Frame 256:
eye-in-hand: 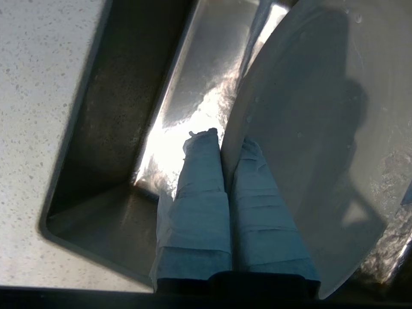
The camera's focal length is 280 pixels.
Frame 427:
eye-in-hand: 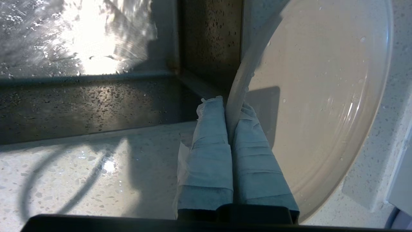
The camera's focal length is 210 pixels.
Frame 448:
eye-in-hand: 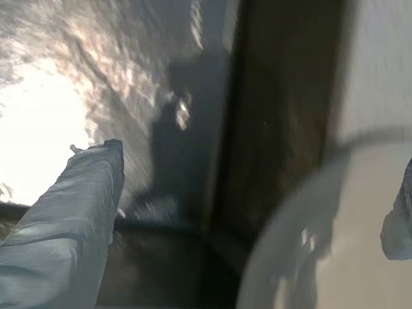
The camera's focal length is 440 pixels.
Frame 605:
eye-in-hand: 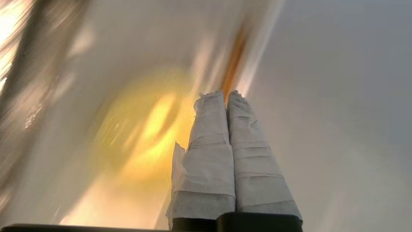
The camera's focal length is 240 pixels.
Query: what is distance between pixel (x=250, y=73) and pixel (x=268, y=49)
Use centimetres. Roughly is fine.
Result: 4
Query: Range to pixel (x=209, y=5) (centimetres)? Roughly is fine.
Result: 28
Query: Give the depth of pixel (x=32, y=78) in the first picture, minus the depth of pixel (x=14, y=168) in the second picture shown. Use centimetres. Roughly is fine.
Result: 12
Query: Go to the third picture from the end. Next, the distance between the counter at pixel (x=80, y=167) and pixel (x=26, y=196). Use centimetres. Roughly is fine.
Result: 4
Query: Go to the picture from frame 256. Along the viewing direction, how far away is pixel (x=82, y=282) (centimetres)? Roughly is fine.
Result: 29
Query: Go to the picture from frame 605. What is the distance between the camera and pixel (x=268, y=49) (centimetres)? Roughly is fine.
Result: 30
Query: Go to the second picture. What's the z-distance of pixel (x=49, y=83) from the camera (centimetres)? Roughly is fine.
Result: 31
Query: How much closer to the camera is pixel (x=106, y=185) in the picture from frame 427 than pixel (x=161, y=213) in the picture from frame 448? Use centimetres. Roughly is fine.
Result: 26
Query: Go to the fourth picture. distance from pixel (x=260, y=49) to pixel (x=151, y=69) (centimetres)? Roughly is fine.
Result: 14
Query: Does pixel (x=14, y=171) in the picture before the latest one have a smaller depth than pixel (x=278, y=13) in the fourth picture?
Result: No.
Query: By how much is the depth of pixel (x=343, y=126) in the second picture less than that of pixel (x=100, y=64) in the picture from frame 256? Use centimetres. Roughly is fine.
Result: 6
